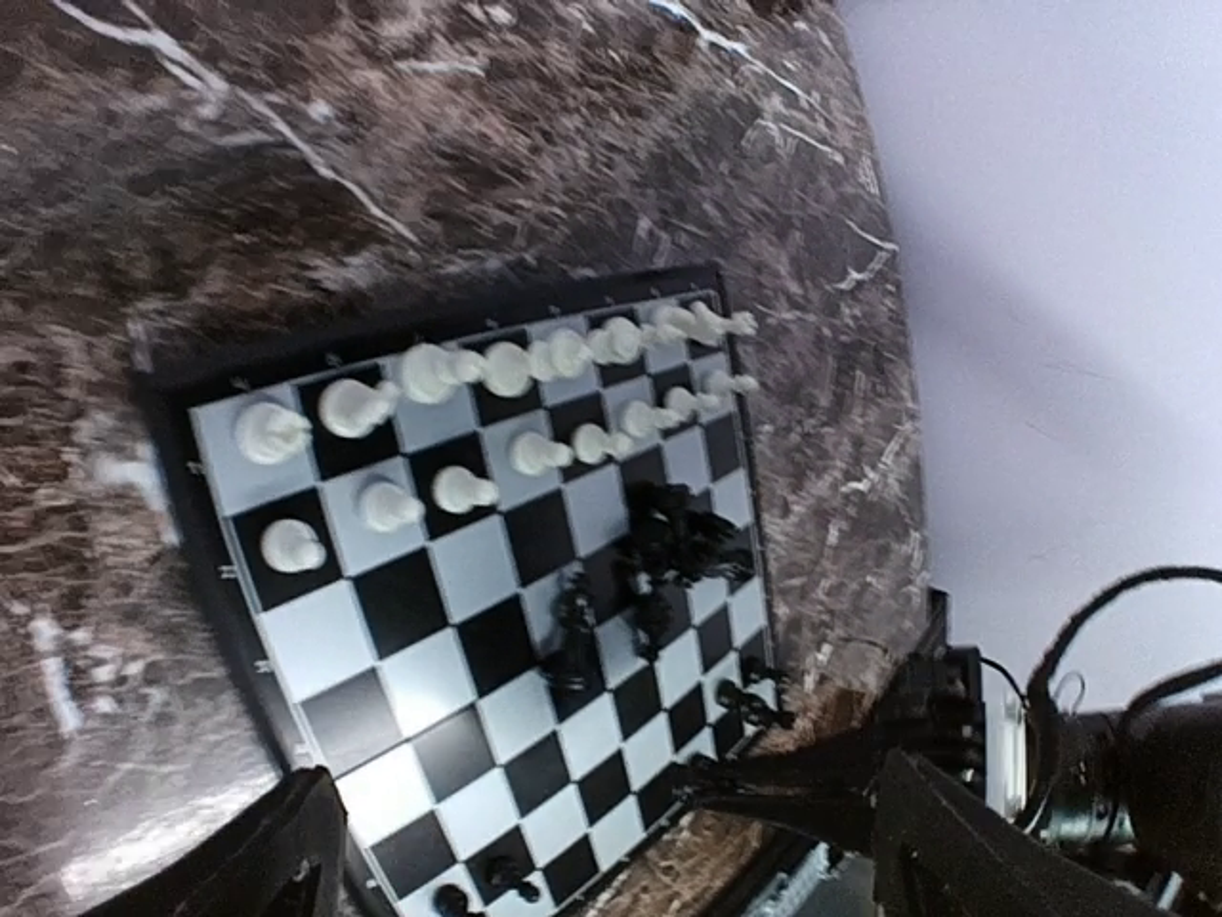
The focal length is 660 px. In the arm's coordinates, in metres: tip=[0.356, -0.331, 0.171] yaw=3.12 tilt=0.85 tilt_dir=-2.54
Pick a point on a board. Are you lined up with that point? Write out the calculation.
Board: pixel (384, 663)
Going straight down, the gripper lands at: (323, 646)
Gap right in the image ~ 0.021 m
Gap up in the image ~ -0.010 m
Image right, in the arm's axes = (cos(yaw), sin(yaw)) = (cos(3.12), sin(3.12)) = (-1.000, 0.022)
Image up, in the arm's axes = (-sin(yaw), cos(yaw)) = (-0.022, -1.000)
Move = gap right * image right + gap up * image up = 0.021 * (-1.000, 0.022) + (-0.010) * (-0.022, -1.000) = (-0.021, 0.010) m
Target = tip + move = (0.356, -0.331) + (-0.021, 0.010) = (0.335, -0.321) m
Distance to move = sqrt((-0.021)**2 + 0.010**2) = 0.023 m
Lined up (within 0.02 m)? 0.023 >= 0.02, so no
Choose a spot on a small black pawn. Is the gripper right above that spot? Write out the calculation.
Small black pawn: pixel (506, 877)
Going straight down, the gripper lands at: (323, 646)
Gap right in the image ~ 0.065 m
Gap up in the image ~ -0.113 m
Image right, in the arm's axes = (cos(yaw), sin(yaw)) = (cos(3.12), sin(3.12)) = (-1.000, 0.022)
Image up, in the arm's axes = (-sin(yaw), cos(yaw)) = (-0.022, -1.000)
Move = gap right * image right + gap up * image up = 0.065 * (-1.000, 0.022) + (-0.113) * (-0.022, -1.000) = (-0.063, 0.114) m
Target = tip + move = (0.356, -0.331) + (-0.063, 0.114) = (0.293, -0.217) m
Distance to move = sqrt((-0.063)**2 + 0.114**2) = 0.130 m
Lined up (within 0.02 m)? 0.130 >= 0.02, so no
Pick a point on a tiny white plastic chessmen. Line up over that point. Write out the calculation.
Tiny white plastic chessmen: pixel (354, 405)
Going straight down, the gripper lands at: (323, 646)
Gap right in the image ~ 0.008 m
Gap up in the image ~ 0.075 m
Image right, in the arm's axes = (cos(yaw), sin(yaw)) = (cos(3.12), sin(3.12)) = (-1.000, 0.022)
Image up, in the arm's axes = (-sin(yaw), cos(yaw)) = (-0.022, -1.000)
Move = gap right * image right + gap up * image up = 0.008 * (-1.000, 0.022) + 0.075 * (-0.022, -1.000) = (-0.010, -0.075) m
Target = tip + move = (0.356, -0.331) + (-0.010, -0.075) = (0.346, -0.406) m
Distance to move = sqrt((-0.010)**2 + (-0.075)**2) = 0.076 m
Lined up before the move (within 0.02 m)? 0.076 >= 0.02, so no
